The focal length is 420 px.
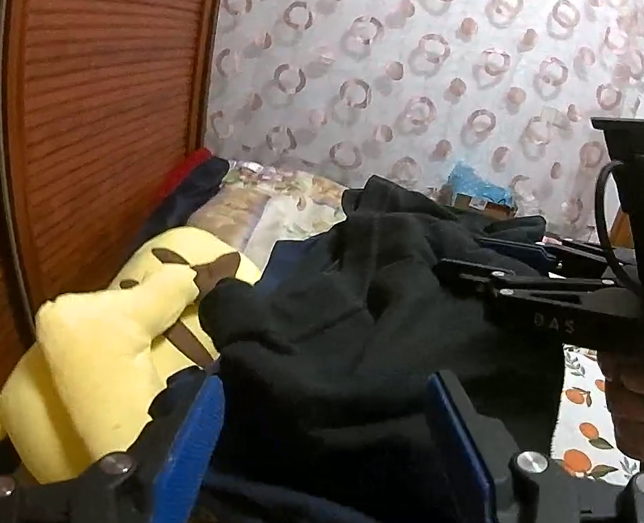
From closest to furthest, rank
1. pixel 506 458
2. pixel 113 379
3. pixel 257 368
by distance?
pixel 506 458 → pixel 257 368 → pixel 113 379

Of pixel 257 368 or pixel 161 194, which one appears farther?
pixel 161 194

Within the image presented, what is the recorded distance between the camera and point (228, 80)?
194.7 cm

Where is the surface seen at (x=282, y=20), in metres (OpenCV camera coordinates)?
(-0.192, -1.156, 1.783)

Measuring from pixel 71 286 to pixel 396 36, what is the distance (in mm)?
1752

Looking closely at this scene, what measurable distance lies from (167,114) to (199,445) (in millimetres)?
1002

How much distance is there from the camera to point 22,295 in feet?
1.816

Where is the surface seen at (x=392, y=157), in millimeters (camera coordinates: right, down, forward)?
(348, -521, 2043)

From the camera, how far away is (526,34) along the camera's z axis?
5.447 ft

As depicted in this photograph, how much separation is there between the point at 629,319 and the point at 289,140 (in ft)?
6.701

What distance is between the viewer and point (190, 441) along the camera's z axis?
3.33 inches

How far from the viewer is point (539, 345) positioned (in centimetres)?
16.8

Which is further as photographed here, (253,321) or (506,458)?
(253,321)

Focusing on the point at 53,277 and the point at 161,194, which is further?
the point at 161,194

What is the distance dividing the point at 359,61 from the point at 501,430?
2.025 meters

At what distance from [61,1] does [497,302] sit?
2.208 feet

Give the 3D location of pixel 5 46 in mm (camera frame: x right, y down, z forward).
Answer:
(-408, -281, 377)

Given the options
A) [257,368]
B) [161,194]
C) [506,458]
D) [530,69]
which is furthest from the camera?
[530,69]

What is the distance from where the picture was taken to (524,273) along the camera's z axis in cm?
21.0

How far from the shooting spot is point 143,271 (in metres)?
0.456

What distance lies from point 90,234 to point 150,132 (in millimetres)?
296

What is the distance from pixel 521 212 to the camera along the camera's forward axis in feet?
6.706

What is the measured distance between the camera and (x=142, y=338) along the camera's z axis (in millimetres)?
375
